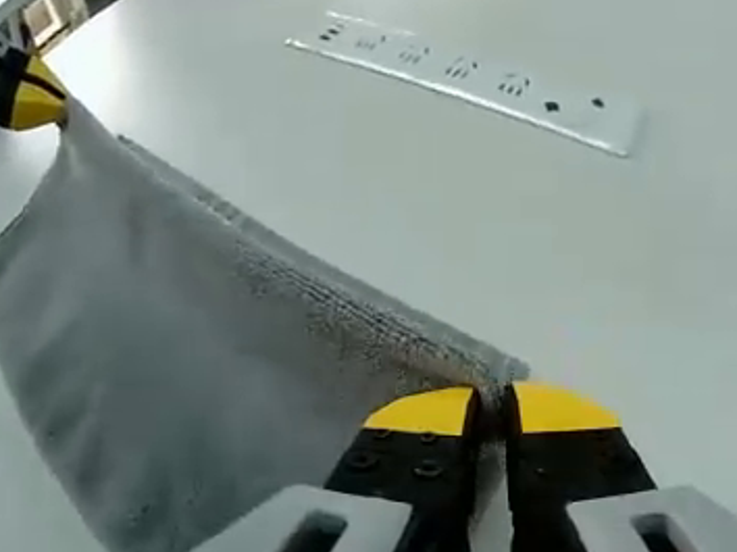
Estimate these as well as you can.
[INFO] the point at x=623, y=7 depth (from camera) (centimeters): 30.1
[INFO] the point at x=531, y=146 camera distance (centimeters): 23.1
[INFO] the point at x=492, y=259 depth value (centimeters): 20.1
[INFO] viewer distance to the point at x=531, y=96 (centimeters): 25.3
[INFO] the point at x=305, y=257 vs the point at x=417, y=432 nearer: point at x=417, y=432
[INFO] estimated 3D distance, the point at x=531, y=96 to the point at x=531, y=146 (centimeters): 4.9
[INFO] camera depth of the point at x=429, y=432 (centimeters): 9.3
